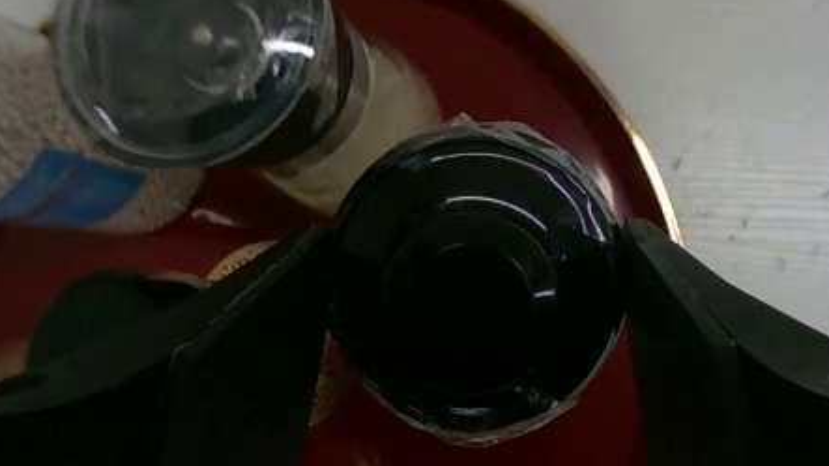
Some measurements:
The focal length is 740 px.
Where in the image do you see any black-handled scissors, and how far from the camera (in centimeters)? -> I can't find the black-handled scissors in this picture.
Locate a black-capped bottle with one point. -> [474, 279]
